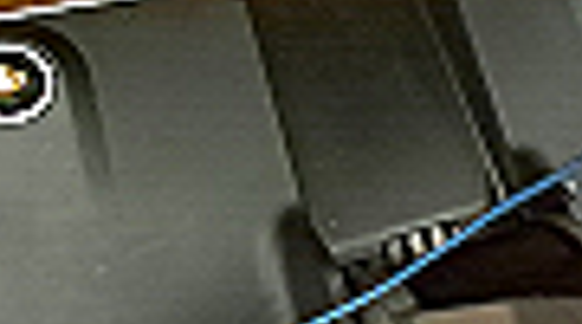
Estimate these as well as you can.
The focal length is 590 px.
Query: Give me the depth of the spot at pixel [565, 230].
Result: 399 mm
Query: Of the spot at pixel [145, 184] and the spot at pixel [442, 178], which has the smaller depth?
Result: The spot at pixel [145, 184]
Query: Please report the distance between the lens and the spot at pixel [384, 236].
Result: 470 mm
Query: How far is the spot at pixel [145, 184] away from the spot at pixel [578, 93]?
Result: 384 mm
